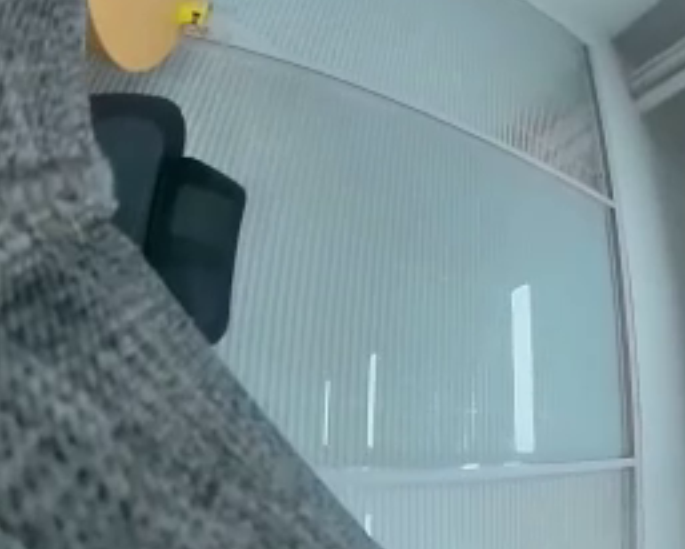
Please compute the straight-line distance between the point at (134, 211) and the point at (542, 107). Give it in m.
1.522
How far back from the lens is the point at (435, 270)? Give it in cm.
111.7
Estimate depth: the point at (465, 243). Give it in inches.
46.4
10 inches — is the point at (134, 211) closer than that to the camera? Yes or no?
No
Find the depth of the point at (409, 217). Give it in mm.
1148
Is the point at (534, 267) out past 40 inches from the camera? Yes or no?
Yes
